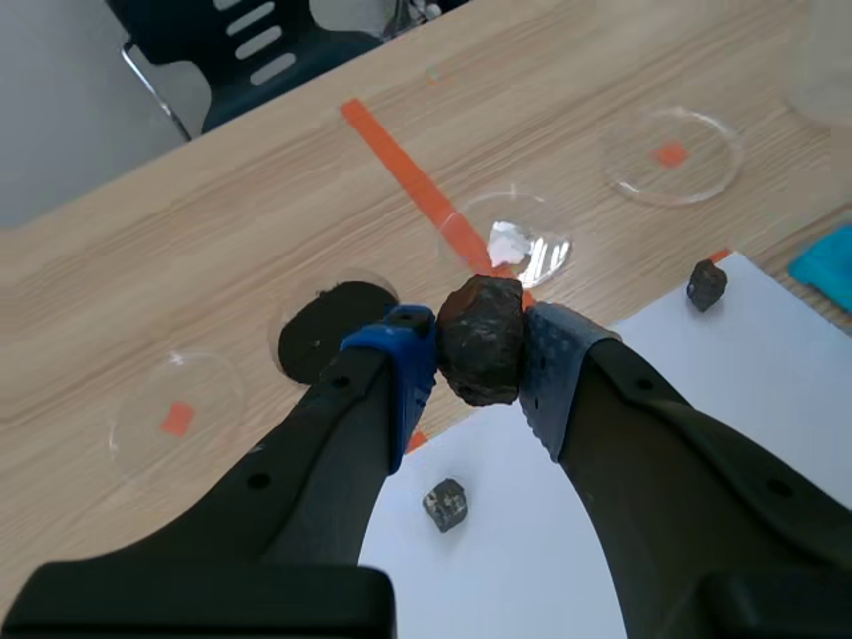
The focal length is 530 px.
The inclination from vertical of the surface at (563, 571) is 89 deg.
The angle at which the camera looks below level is 55 deg.
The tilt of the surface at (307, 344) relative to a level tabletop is 2 deg.
